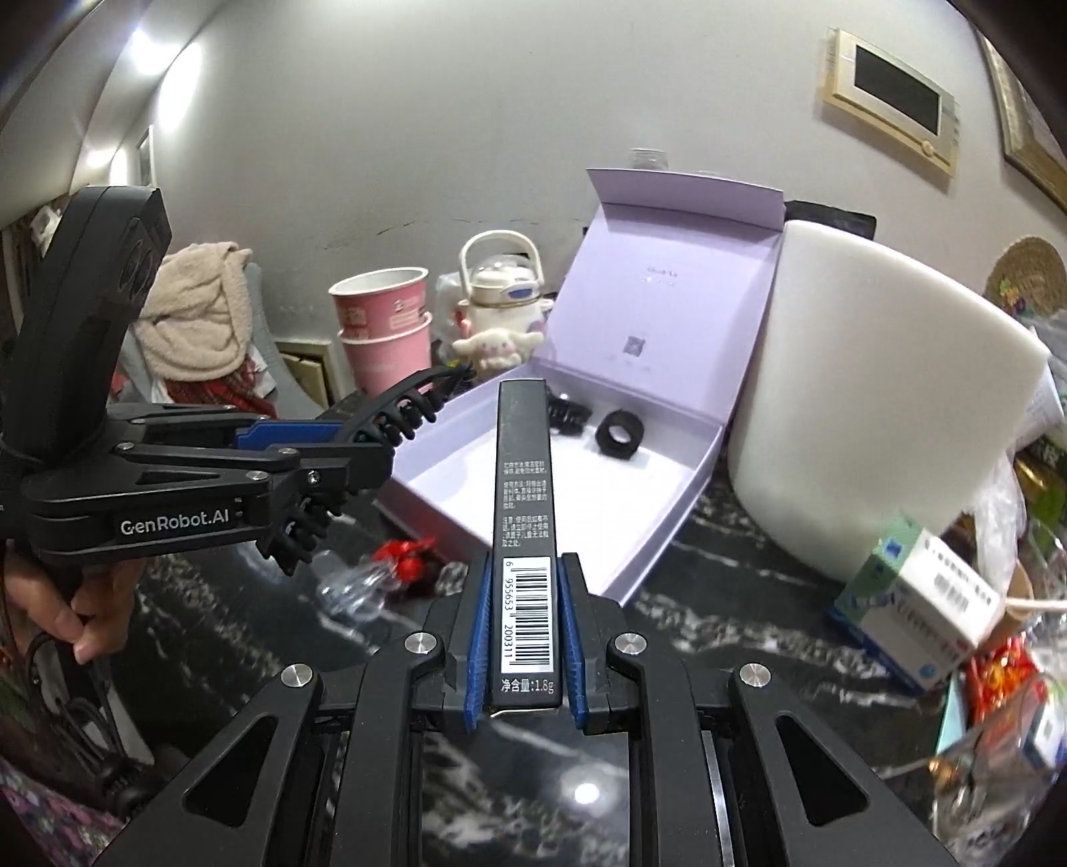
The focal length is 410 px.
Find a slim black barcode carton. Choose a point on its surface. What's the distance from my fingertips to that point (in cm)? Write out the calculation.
Where the fingertips would meet: at (529, 568), depth ≈ 12.9 cm
Slim black barcode carton: at (524, 666), depth ≈ 9.1 cm
Ahead = object depth − fingertip depth = 9.1 − 12.9 = -3.8 cm
Right of the fingertips ≈ -0.2 cm
Down from the fingertips ≈ 1.5 cm
Total distance = √(ahead² + right² + down²) = √((-3.8)² + (-0.2)² + 1.5²) = 4.1 cm
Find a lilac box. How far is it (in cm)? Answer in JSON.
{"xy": [657, 314], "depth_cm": 37.7}
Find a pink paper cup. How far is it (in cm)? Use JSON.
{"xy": [383, 302], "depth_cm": 29.4}
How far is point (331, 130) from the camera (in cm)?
61.4
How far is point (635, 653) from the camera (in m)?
0.073
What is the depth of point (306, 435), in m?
0.168
